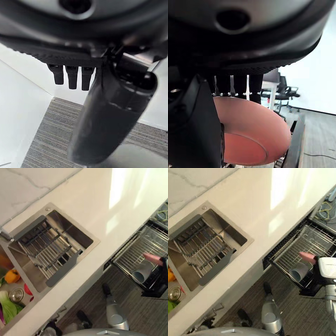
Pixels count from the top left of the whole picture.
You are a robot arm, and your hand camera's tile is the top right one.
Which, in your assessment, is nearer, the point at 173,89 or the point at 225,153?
the point at 173,89

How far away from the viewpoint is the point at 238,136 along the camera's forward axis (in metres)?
0.109

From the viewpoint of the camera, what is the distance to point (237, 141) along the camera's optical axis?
0.374 ft

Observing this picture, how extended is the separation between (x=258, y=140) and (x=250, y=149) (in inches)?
1.37

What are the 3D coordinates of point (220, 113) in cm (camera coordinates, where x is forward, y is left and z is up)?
(9.0, 2.8, -2.6)

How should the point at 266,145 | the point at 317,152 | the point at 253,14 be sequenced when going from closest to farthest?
the point at 253,14 → the point at 266,145 → the point at 317,152

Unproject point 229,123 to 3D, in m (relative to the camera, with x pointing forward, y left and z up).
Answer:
(0.088, 0.019, -0.034)

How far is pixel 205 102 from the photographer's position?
5.7cm

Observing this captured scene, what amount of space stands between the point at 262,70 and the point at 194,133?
2.31 inches

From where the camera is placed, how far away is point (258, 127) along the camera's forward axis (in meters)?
0.090

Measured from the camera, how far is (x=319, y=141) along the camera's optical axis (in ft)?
4.187

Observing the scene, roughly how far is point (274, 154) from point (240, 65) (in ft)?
0.313

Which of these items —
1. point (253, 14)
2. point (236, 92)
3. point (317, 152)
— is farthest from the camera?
point (317, 152)

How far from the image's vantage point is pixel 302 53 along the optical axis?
0.066 m

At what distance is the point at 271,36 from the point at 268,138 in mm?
83

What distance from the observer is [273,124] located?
0.094m

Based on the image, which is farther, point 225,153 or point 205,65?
point 225,153

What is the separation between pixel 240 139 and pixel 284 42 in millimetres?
103

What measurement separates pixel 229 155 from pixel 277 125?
0.082 m

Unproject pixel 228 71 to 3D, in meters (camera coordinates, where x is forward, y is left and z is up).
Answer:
(0.071, 0.016, 0.009)

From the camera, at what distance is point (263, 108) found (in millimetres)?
97

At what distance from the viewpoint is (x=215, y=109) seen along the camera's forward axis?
0.068 m

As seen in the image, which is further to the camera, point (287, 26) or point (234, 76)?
point (234, 76)
